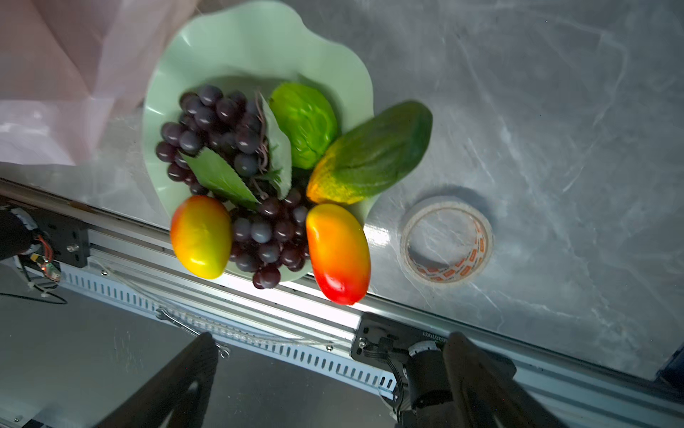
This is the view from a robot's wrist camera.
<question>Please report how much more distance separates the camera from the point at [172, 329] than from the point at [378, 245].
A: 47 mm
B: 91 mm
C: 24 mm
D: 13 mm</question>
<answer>B</answer>
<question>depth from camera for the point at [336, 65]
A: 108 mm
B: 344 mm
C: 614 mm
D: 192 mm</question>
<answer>D</answer>
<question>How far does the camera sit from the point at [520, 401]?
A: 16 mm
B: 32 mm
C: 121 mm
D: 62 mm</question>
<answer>D</answer>
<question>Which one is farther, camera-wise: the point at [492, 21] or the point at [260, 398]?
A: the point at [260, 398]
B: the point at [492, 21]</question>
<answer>A</answer>
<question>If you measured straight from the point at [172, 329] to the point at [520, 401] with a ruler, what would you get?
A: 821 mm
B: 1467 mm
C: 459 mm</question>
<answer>C</answer>
